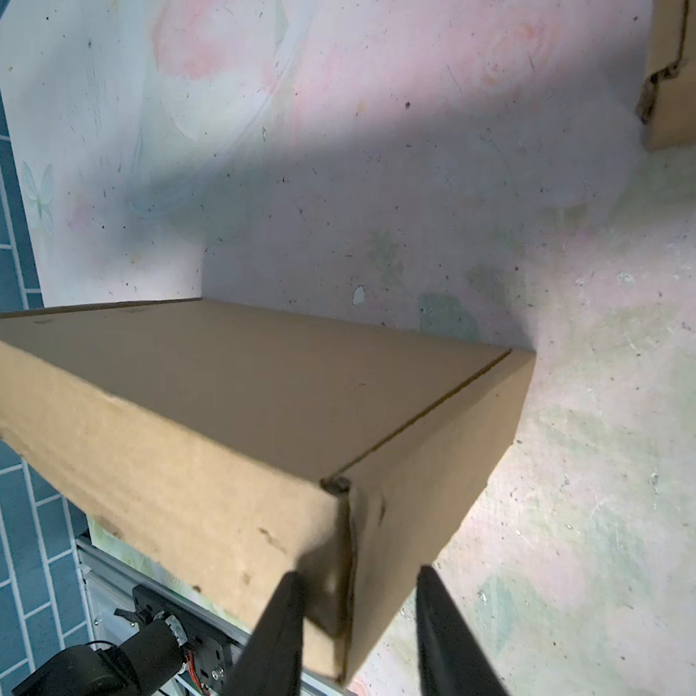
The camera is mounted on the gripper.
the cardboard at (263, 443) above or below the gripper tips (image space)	above
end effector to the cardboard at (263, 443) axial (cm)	2.1
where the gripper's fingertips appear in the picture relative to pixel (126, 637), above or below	above
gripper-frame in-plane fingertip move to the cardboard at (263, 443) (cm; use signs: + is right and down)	[-2.3, -2.4]
